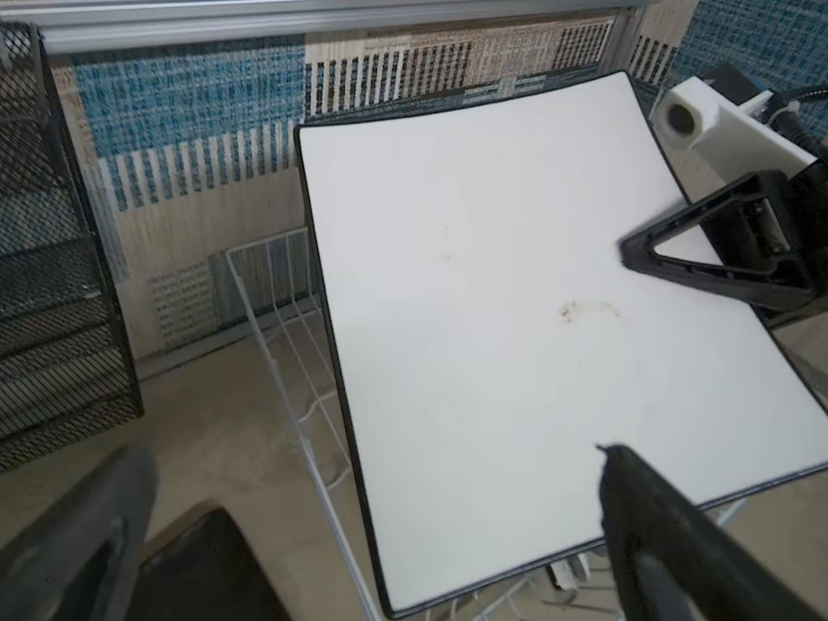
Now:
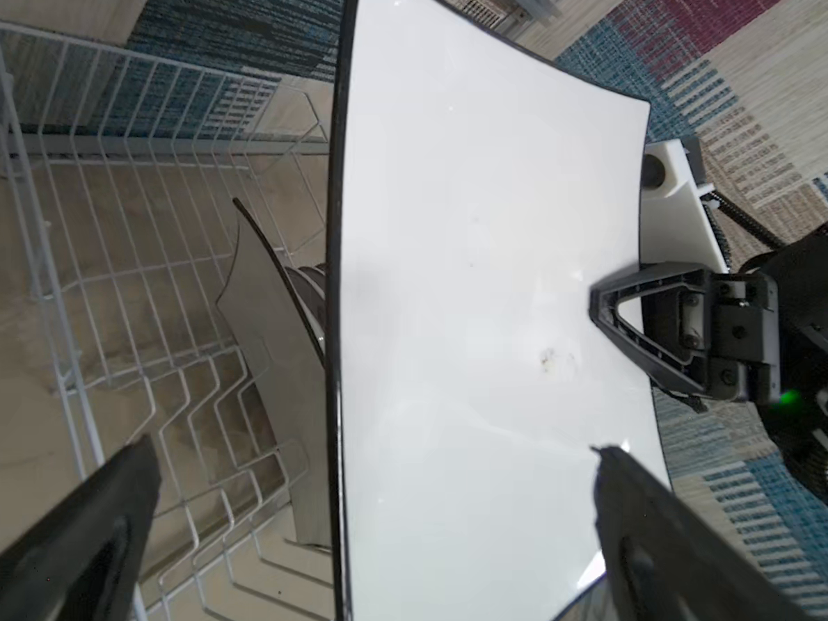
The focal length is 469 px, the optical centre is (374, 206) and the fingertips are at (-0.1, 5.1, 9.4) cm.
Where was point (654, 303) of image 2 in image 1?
[726, 228]
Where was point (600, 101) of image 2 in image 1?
[572, 99]
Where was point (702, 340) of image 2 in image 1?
[786, 242]
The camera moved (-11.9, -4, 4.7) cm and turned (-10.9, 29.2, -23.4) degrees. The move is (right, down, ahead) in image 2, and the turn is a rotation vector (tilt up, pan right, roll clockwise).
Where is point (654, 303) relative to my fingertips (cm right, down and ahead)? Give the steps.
Match in image 1: (726, 228)
Lens distortion: small
Without the rotation = (726, 228) rotated by (10.9, -29.2, 23.4) degrees = (428, 212)
Parallax in x = 428 − 654 = -226 px
Pixels from centre = 428 − 374 = 54 px
Depth = (focal length × move right − pixels from centre × move ahead) / parallax = (469 × (-11.9) − 54 × 4.7) / (-226) = (-5581.1 − 253.8) / (-226) = -5834.9 / (-226) = 25.8 cm
Right of the camera ≈ 15.5 cm
Down from the camera ≈ 5.0 cm
Offset = (right, down, depth) − fingertips = (15.5, 5.0, 25.8) − (-0.1, 5.1, 9.4) = (15.6, -0.1, 16.4) cm
Between the fingers? no
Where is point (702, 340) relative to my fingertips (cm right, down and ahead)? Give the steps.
Match in image 1: (786, 242)
Lens distortion: small
Without the rotation = (786, 242) rotated by (10.9, -29.2, 23.4) degrees = (457, 236)
Parallax in x = 457 − 702 = -245 px
Pixels from centre = 457 − 374 = 83 px
Depth = (focal length × move right − pixels from centre × move ahead) / parallax = (469 × (-11.9) − 83 × 4.7) / (-245) = (-5581.1 − 390.1) / (-245) = -5971.2 / (-245) = 24.4 cm
Right of the camera ≈ 17.2 cm
Down from the camera ≈ 6.6 cm
Offset = (right, down, depth) − fingertips = (17.2, 6.6, 24.4) − (-0.1, 5.1, 9.4) = (17.3, 1.5, 15.0) cm
Between the fingers? no
